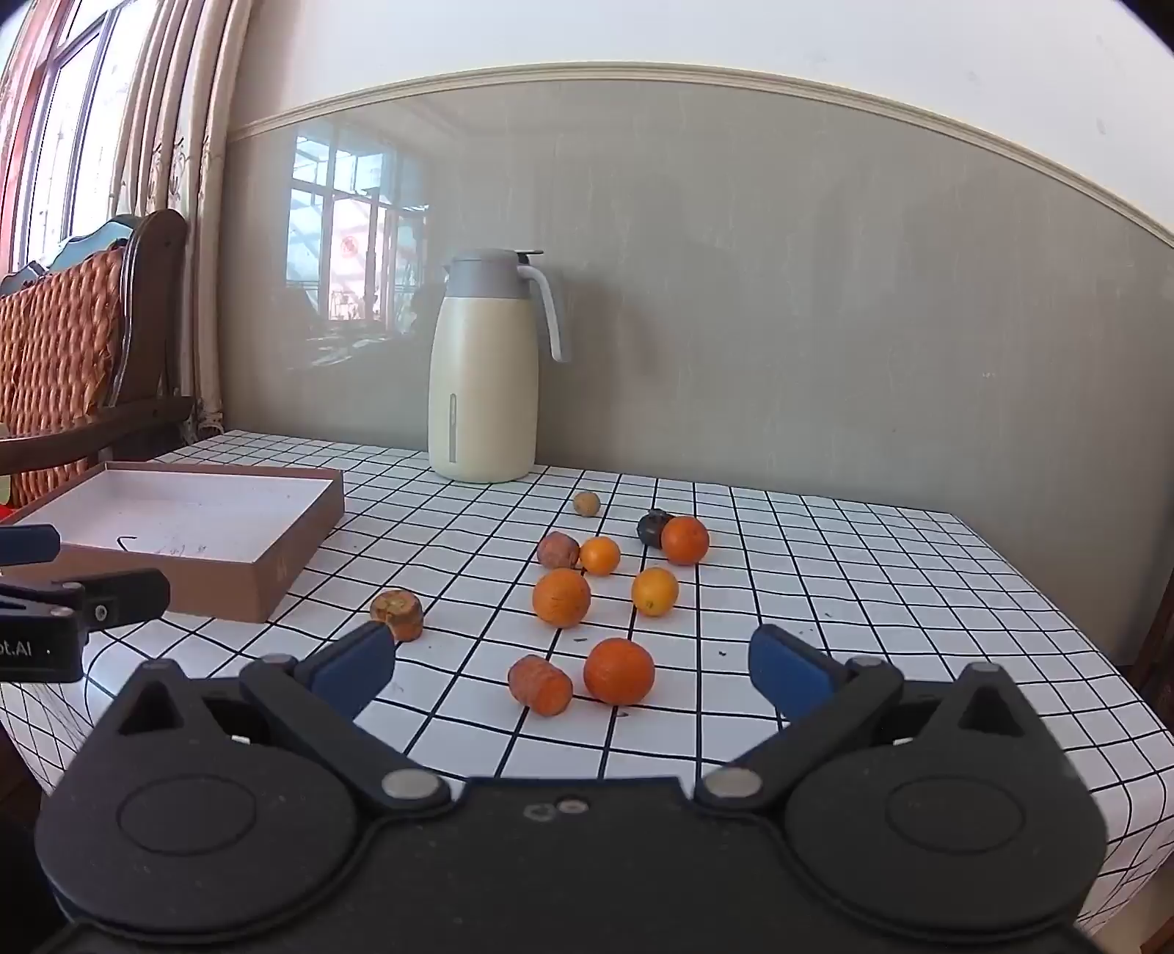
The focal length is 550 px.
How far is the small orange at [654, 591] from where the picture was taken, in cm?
38.5 cm
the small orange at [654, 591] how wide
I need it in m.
0.035 m
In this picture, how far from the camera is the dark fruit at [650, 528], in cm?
50.6 cm
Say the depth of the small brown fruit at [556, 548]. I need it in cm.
44.6 cm
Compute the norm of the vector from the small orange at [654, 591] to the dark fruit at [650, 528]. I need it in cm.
12.8 cm
